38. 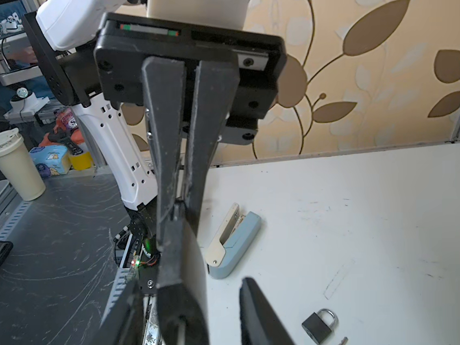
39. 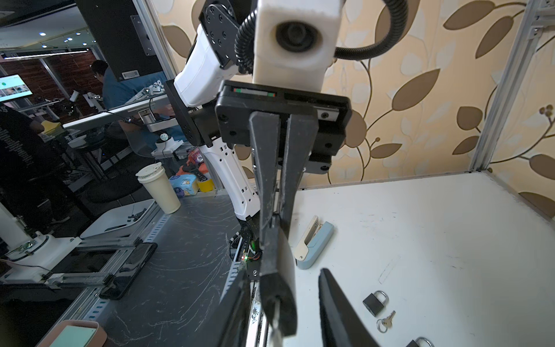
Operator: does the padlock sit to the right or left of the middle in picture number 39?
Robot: Right
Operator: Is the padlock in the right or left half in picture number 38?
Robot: Right
